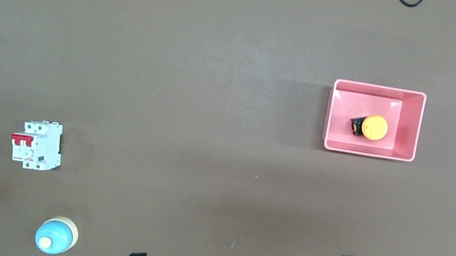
Query: Tell me the width of the yellow cap in the real world.
A) 1.5 inches
B) 3.0 inches
C) 6.0 inches
Result: A)
Query: What's the depth of the yellow cap in this frame?
A) 19.5 inches
B) 3.2 inches
C) 10.7 inches
D) 5.8 inches
Result: A)
